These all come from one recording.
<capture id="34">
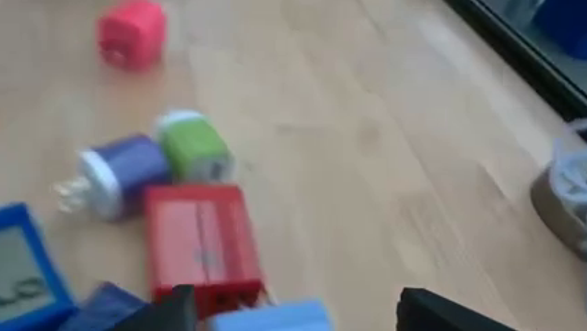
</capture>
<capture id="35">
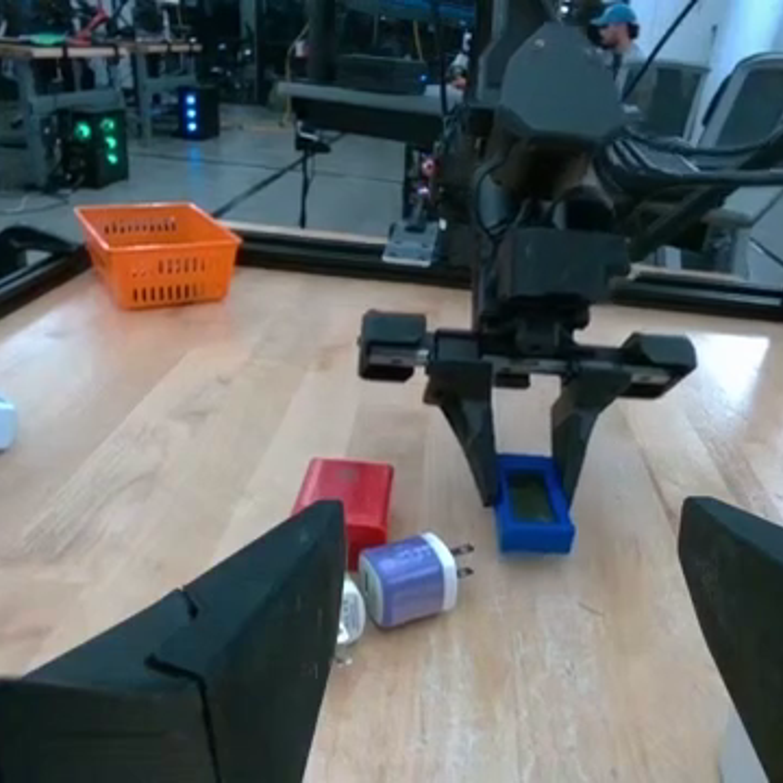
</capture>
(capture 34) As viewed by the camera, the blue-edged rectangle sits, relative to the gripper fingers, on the left.
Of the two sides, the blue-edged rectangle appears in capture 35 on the right.
